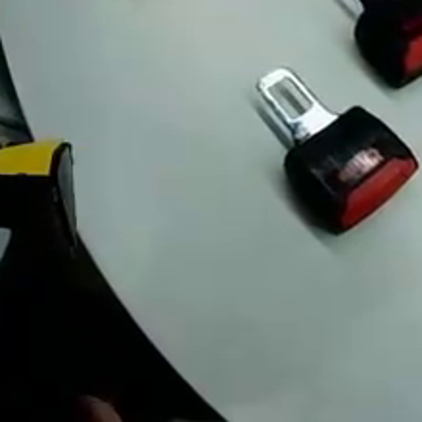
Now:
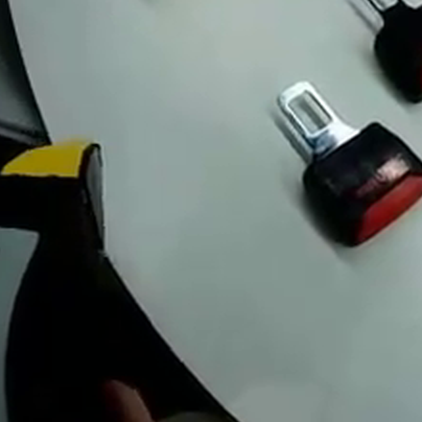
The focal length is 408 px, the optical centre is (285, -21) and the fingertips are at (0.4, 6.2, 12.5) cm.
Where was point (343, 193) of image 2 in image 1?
[326, 178]
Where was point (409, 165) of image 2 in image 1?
[393, 149]
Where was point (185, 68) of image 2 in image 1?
[164, 57]
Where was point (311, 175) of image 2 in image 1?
[293, 161]
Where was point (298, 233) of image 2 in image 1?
[280, 221]
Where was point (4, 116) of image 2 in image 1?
out of view
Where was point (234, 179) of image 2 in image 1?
[214, 167]
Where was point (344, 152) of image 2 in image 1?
[325, 137]
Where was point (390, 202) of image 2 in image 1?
[374, 187]
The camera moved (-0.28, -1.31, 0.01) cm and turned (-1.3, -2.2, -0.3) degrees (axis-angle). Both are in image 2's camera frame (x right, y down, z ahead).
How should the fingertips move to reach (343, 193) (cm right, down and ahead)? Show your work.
Match in image 1: (326, 178)
Lens distortion: too large to triangulate
Depth ≈ 16.4 cm
Right of the camera ≈ 2.6 cm
Down from the camera ≈ 9.6 cm
From the fingertips = (right, down, depth) - fingertips = (2.6, 9.6, 16.4) - (0.4, 6.2, 12.5) = (2.2, 3.4, 3.9) cm
Between the fingers? no
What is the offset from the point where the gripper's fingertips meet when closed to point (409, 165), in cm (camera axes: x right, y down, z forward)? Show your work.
Match in image 1: (393, 149)
Lens distortion: too large to triangulate
Depth ≈ 17.3 cm
Right of the camera ≈ 5.9 cm
Down from the camera ≈ 8.9 cm
From the fingertips = (right, down, depth) - fingertips = (5.9, 8.9, 17.3) - (0.4, 6.2, 12.5) = (5.5, 2.7, 4.8) cm
Between the fingers? no
